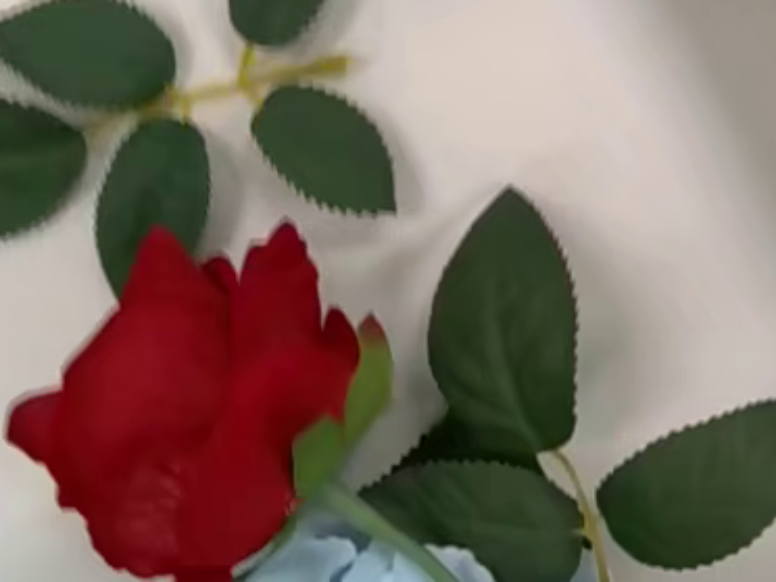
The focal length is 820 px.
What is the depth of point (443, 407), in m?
0.233
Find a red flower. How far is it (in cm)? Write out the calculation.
Position in the image: (192, 428)
Opposite edges: (107, 324), (290, 466)
Size in the image = sqrt((290 - 107)**2 + (466 - 324)**2) = 232 px
Actual size ~ 4.8 cm
Depth = focal length * actual size / size in the image = 820 * 4.8 / 232 = 17.0 cm
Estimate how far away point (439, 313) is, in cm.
21.5
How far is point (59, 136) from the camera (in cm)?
22.4
